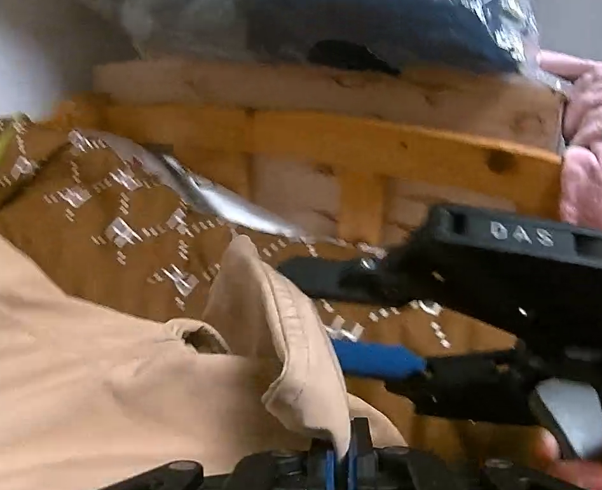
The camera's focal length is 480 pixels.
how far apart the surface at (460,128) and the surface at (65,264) 45 cm
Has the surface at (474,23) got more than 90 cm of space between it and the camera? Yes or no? no
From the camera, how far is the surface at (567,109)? 43 cm
